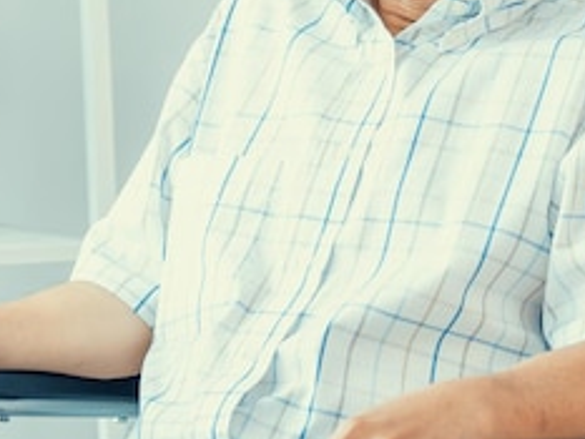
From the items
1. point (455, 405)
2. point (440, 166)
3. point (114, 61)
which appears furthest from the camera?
point (114, 61)

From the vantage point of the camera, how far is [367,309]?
1.78m

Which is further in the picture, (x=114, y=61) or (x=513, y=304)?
(x=114, y=61)

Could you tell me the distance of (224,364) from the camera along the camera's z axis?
6.17ft

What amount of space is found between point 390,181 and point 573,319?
21 cm

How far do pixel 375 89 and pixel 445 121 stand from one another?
109 mm

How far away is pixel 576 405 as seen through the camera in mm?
1612

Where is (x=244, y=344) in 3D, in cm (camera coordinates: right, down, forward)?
(-4, 11, 187)

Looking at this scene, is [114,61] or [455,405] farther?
[114,61]

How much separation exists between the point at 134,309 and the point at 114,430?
0.84 meters

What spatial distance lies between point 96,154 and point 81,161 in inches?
13.7

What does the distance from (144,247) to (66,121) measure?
100cm

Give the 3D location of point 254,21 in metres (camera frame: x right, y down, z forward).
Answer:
(-0.04, -0.19, 2.08)

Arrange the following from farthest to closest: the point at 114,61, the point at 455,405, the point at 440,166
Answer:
the point at 114,61 > the point at 440,166 > the point at 455,405

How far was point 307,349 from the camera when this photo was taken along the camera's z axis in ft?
5.91

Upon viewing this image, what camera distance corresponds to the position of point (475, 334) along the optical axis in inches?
69.9

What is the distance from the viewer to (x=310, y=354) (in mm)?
1797

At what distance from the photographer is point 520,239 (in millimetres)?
1780

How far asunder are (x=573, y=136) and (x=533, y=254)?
0.34 ft

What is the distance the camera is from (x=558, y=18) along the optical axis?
1.91 metres

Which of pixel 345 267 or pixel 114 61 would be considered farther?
pixel 114 61

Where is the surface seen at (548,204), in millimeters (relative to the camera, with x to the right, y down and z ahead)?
(211, -13, 1784)

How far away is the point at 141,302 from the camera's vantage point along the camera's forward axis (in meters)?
2.01
